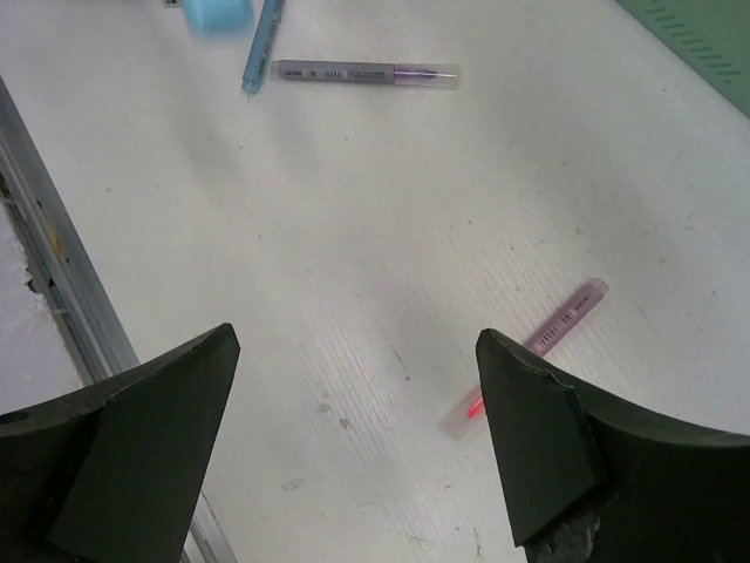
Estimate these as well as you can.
In a coordinate system for this image where y increases upward, would the pink pen at x=551, y=338 get a lower y value than the purple pen at x=366, y=73? Yes
If the camera pans left, does the pink pen at x=551, y=338 leave the frame earlier or later than whatever is at the centre right now? Earlier
Would a gripper starting at the right edge of the image have less or more risk of hitting the pink pen at x=551, y=338 than one at the left edge? More
